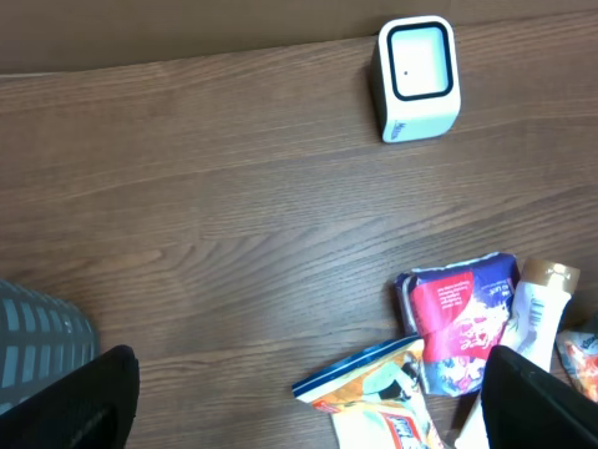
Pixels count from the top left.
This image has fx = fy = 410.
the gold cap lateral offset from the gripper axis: right 24.0 cm
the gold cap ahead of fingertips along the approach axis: 25.6 cm
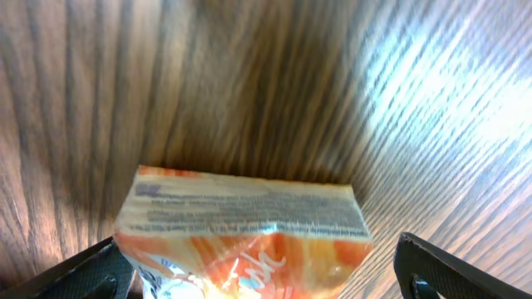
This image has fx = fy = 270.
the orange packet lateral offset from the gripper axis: left 1.0 cm
